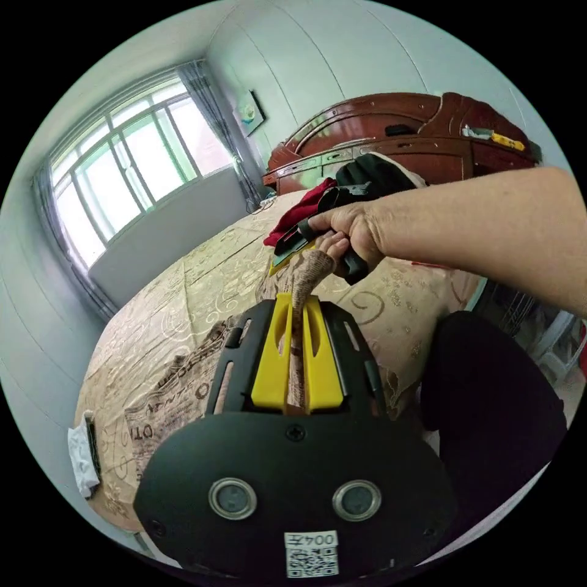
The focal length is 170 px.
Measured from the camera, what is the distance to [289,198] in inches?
56.08

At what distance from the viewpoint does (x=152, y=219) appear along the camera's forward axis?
1630mm

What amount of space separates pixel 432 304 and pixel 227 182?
269.3 centimetres

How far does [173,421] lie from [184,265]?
123.3 centimetres

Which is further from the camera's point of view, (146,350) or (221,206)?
(221,206)

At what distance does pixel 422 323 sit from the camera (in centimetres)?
29.3

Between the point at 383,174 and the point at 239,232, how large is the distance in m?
1.078

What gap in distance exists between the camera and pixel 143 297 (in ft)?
3.608

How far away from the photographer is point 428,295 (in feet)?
1.054

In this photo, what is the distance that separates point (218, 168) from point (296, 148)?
1.337 metres

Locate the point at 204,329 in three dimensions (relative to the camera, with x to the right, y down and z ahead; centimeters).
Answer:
(-30.5, 9.7, 51.9)

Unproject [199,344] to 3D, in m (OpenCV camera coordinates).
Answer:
(-0.277, 0.126, 0.434)

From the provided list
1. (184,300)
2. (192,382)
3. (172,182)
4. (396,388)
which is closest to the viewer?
(396,388)

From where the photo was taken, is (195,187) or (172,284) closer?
(172,284)

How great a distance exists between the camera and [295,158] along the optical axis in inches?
55.46

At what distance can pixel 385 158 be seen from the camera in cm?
50.2

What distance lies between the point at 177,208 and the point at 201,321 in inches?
84.96

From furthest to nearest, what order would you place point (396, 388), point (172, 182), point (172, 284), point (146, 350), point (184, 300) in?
point (172, 182)
point (172, 284)
point (184, 300)
point (146, 350)
point (396, 388)

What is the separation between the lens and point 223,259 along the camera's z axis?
2.972 feet

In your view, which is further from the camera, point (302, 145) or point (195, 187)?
point (195, 187)

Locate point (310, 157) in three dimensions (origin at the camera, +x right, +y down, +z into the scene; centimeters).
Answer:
(11.5, -117.4, 113.7)

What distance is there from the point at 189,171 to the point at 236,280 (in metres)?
2.358

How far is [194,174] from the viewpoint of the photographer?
5.833ft
